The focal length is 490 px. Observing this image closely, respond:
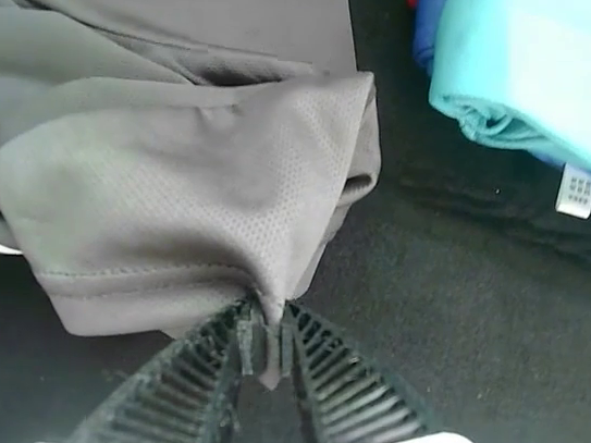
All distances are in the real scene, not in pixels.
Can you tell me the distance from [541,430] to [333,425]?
0.591 feet

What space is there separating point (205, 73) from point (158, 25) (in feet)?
0.085

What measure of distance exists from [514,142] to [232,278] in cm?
11.0

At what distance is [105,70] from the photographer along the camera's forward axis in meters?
0.171

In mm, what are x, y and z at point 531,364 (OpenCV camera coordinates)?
(105, 63, 221)

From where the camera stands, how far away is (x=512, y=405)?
22.1 cm

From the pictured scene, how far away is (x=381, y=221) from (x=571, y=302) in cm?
9.5

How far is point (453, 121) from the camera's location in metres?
0.213

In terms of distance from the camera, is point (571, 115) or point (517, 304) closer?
point (571, 115)

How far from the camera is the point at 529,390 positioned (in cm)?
22.1

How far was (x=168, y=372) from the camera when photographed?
0.097 metres

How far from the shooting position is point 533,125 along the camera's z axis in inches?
6.11

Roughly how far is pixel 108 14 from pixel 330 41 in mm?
86

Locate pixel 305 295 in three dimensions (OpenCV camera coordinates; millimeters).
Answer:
(4, 31, 208)

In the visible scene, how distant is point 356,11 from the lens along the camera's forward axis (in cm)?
20.5

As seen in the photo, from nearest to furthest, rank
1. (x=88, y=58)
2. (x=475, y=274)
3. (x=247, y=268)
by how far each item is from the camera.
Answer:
1. (x=247, y=268)
2. (x=88, y=58)
3. (x=475, y=274)

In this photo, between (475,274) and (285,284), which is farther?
(475,274)

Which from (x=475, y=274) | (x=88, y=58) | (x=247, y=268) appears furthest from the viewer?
(x=475, y=274)

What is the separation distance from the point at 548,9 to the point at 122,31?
149 millimetres

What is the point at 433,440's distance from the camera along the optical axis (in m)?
0.080

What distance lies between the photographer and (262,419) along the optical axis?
0.209 metres

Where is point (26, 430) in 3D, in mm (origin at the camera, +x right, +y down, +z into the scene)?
(-109, 85, 199)

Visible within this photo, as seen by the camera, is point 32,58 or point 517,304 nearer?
point 32,58
